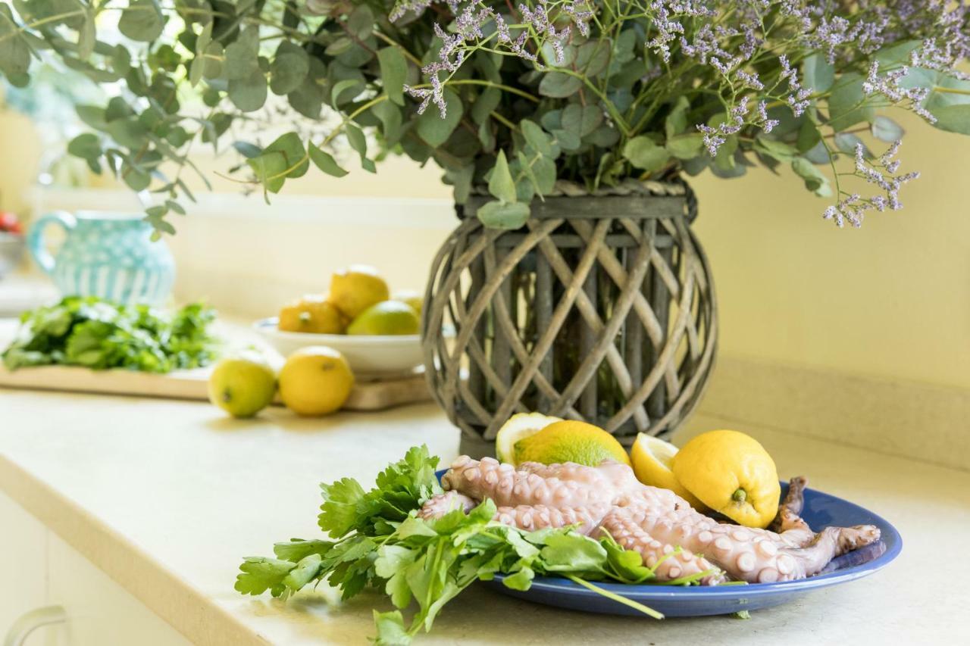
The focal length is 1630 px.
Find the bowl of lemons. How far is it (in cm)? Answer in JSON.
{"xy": [354, 325], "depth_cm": 165.3}
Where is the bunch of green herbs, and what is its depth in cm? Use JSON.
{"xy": [430, 551], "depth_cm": 96.9}
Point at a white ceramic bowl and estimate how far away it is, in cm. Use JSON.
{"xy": [353, 349], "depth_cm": 161.1}
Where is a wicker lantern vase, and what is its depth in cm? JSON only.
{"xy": [574, 316], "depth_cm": 129.8}
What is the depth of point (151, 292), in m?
2.187
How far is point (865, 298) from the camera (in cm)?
144.8
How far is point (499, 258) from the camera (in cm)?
128.6
